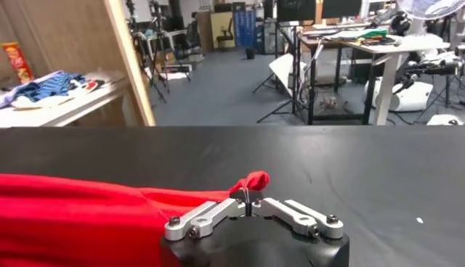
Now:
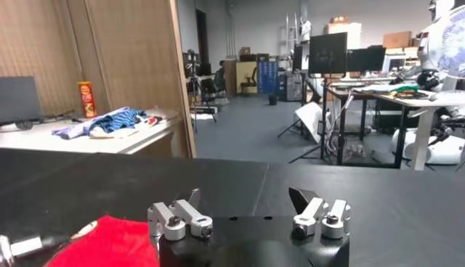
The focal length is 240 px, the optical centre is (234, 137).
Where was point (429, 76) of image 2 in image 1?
[402, 19]
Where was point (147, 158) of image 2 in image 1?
[66, 130]
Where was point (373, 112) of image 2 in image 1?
[349, 62]
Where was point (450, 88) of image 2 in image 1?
[416, 31]
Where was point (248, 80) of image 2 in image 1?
[225, 33]
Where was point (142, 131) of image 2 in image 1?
[78, 98]
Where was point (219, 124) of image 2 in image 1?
[194, 83]
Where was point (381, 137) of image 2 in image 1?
[355, 87]
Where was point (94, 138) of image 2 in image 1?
[18, 109]
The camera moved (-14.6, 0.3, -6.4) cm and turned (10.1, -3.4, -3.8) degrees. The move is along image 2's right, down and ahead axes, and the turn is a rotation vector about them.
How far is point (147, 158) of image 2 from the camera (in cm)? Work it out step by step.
In image 1: (66, 130)
Lens distortion: small
Corrected for the turn = (66, 130) rotated by (-10.1, 3.4, 3.8) degrees = (85, 162)
Shift in x = 85 - 147 = -62 px
Pixels from centre = 85 - 234 = -149 px
Depth = (focal length × move right - pixels from centre × move ahead) / shift = (240 × (-14.6) - (-149) × (-6.4)) / (-62) = (-3504 - 953.6) / (-62) = -4457.6 / (-62) = 71.9 cm
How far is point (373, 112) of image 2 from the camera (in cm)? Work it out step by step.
In image 1: (349, 62)
Lens distortion: small
Corrected for the turn = (349, 62) rotated by (-10.1, 3.4, 3.8) degrees = (366, 113)
Shift in x = 366 - 373 = -7 px, too small to triangulate
Depth by eye ≈ 373.2 cm
